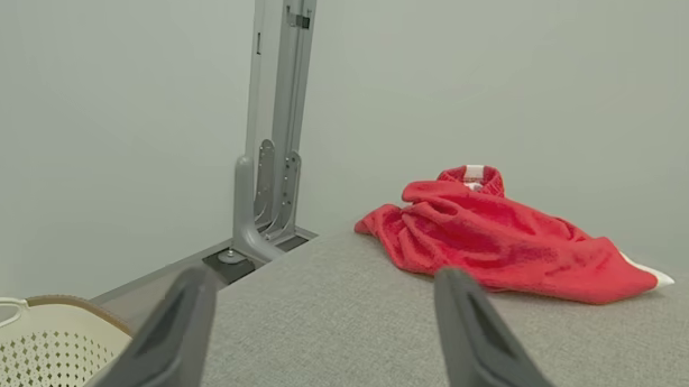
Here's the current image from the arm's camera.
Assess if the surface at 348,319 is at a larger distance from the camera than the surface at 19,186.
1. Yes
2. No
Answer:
2
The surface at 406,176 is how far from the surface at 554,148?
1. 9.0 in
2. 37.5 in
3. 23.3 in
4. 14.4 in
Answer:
1
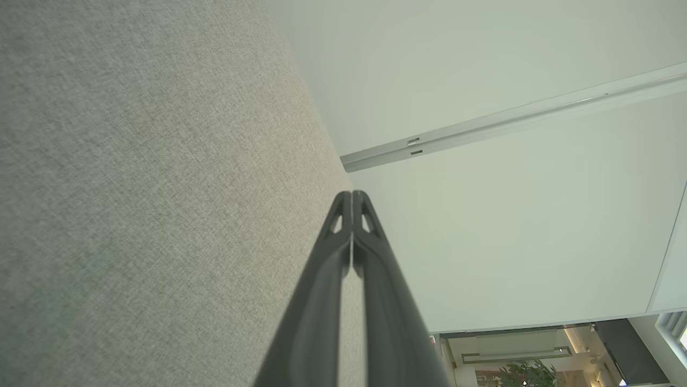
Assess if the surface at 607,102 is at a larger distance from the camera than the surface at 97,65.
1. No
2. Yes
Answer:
2
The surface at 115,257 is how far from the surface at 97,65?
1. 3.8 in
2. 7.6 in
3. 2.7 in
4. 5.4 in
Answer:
1
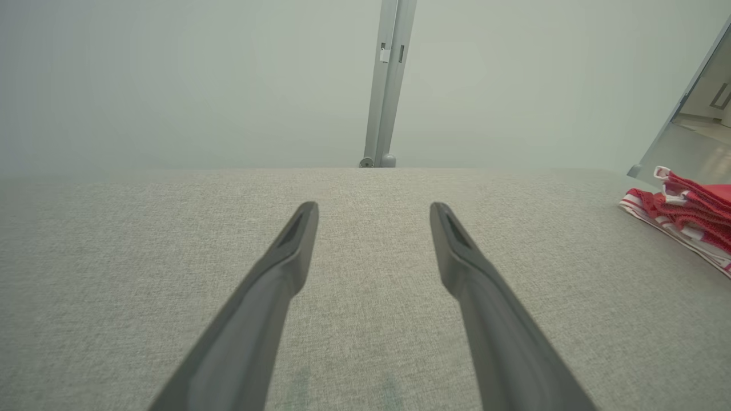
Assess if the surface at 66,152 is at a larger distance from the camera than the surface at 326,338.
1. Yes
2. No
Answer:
1
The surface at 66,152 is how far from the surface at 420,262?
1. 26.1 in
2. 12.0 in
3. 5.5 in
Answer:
1
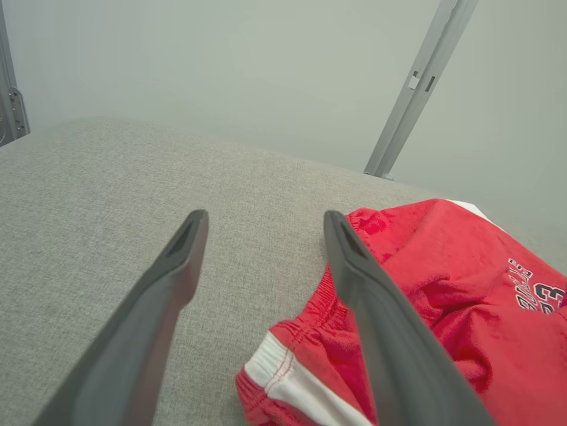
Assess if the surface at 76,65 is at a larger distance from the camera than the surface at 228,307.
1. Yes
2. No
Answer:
1
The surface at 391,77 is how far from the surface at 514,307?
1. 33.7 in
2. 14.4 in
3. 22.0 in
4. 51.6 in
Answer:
3
